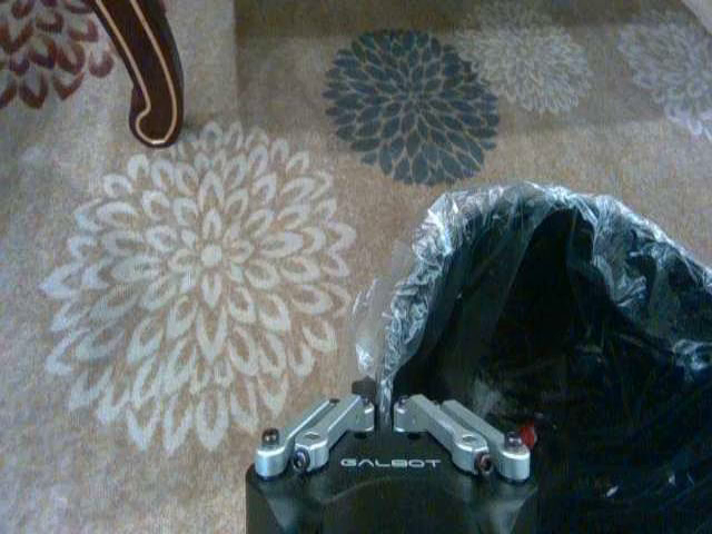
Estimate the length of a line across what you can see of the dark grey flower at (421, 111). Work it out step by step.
Real size: about 34.8 cm
Edges: (334, 64), (489, 148)
Size in pixels = sqrt((489 - 334)^2 + (148 - 64)^2) = 176 px
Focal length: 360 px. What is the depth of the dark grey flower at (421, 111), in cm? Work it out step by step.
Depth = focal length * real size / size in pixels = 360 * 34.8 / 176 = 71.2 cm
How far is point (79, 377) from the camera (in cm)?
46.0
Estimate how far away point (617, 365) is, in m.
0.234
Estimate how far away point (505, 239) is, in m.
0.213
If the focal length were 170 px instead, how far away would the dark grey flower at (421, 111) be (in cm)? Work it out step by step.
Depth = focal length * real size / size in pixels = 170 * 34.8 / 176 = 33.6 cm
